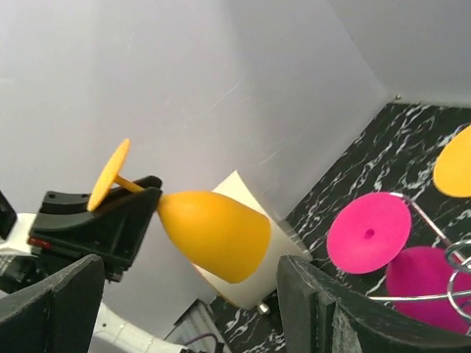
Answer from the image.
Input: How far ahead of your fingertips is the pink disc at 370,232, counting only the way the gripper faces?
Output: 11.1 cm.
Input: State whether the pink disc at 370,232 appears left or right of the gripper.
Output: Right, no doubt.
